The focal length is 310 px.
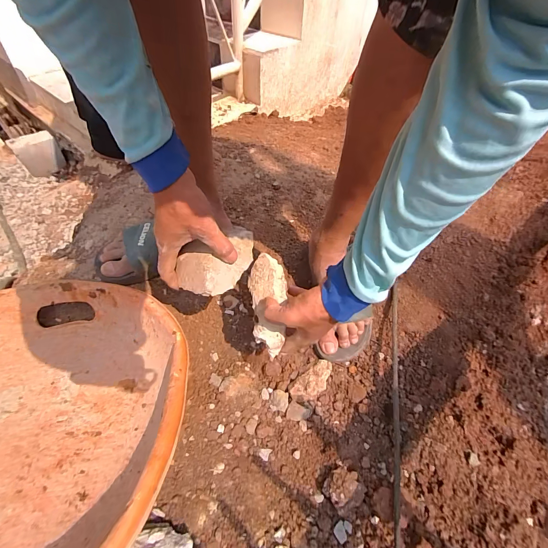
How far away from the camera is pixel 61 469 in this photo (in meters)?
0.38

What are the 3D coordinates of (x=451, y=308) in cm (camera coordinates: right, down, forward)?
(31.8, 6.3, 55.0)

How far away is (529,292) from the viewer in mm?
656

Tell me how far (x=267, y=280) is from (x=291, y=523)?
30.4 cm

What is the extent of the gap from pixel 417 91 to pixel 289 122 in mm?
1126

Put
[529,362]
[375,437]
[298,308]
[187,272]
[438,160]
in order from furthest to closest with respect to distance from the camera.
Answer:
[529,362], [375,437], [187,272], [298,308], [438,160]

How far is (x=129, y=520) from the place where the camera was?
10.30 inches

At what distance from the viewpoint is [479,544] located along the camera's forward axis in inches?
14.71

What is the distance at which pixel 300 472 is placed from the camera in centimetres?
41.9

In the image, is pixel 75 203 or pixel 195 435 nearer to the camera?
pixel 195 435

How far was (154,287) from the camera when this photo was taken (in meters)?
0.57

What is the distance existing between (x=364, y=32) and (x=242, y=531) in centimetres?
209.9

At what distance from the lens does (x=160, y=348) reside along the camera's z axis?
45.2 centimetres

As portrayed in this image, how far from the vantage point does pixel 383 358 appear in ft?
1.75

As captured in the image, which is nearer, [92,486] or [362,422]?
[92,486]

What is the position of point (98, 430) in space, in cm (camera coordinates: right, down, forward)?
(-24.0, 21.4, 41.9)

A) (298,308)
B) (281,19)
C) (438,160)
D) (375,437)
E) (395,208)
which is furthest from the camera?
(281,19)

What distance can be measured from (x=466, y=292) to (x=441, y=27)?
1.491ft

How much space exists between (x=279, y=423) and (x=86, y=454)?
25.8 centimetres

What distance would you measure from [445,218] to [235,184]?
2.021ft

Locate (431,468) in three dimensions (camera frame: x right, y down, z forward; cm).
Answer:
(22.1, 27.3, 43.1)

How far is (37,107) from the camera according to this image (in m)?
1.62

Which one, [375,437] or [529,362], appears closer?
[375,437]
